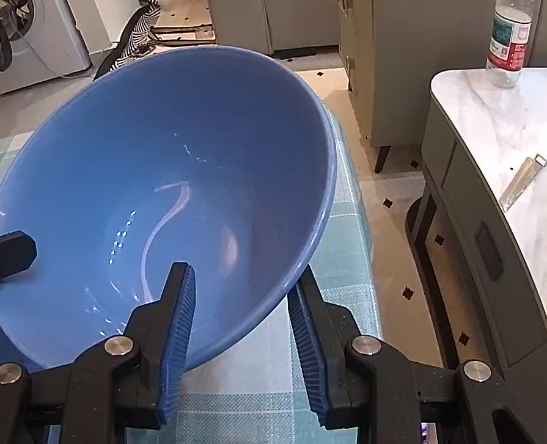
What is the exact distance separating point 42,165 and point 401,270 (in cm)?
71.5

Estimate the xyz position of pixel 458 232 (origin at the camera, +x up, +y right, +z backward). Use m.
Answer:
(-0.022, 0.287, -0.533)

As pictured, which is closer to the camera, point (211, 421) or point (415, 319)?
point (211, 421)

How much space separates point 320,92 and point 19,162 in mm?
1093

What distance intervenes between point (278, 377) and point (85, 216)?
159 millimetres

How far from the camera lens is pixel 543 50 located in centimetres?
56.3

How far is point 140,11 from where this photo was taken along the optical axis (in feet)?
5.41

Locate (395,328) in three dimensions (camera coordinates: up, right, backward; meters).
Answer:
(-0.211, 0.238, -0.685)

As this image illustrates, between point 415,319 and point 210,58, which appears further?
point 415,319

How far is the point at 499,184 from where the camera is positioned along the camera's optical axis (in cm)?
41.0

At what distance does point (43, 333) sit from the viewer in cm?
12.8

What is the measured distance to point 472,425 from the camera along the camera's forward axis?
0.06 metres

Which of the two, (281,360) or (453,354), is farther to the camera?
(453,354)

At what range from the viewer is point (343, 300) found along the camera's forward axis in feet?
0.86

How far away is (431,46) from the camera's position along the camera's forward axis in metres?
0.59

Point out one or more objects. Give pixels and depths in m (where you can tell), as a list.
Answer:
- washing machine [8, 5]: 1.074 m
- bowl [173, 201]: 0.216 m
- water bottle [510, 23]
- marble side table [527, 152]: 0.433 m

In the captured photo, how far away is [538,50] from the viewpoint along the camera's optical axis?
0.57 meters

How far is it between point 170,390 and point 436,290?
0.74 meters
